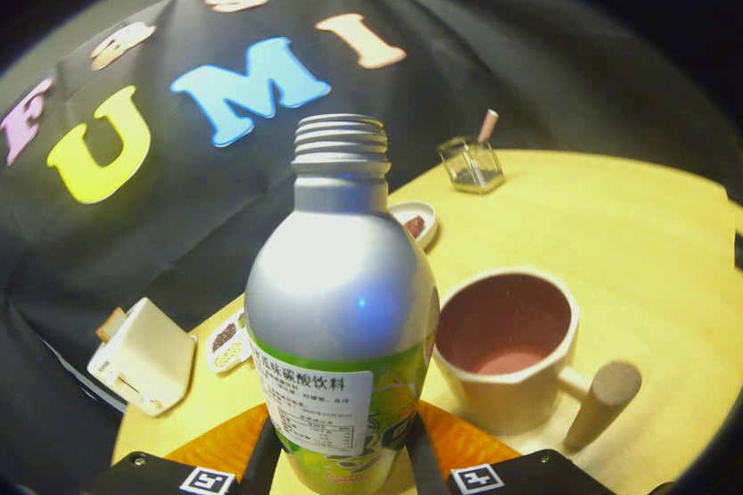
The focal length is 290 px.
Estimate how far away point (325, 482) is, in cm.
11.5
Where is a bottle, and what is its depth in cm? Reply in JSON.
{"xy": [341, 296], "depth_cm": 7.2}
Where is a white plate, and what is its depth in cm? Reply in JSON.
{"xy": [404, 209], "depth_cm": 50.6}
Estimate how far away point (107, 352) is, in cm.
30.8
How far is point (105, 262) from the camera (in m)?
0.550
